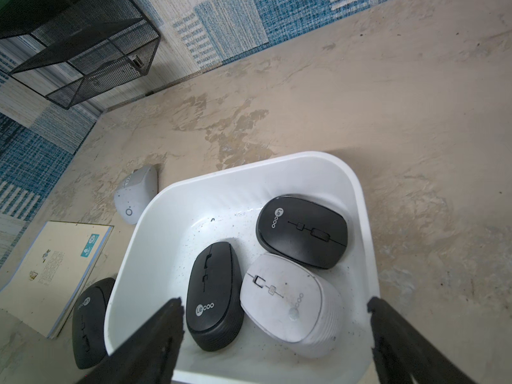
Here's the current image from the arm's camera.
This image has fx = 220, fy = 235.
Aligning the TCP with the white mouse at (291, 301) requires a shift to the right.
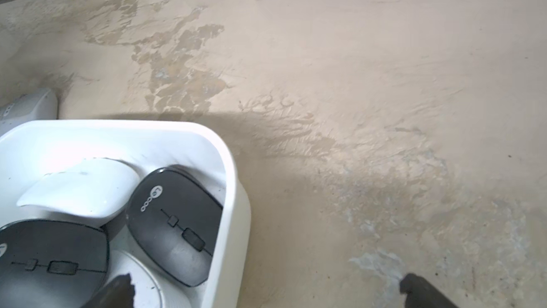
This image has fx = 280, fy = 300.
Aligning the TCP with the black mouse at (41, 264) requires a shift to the left.
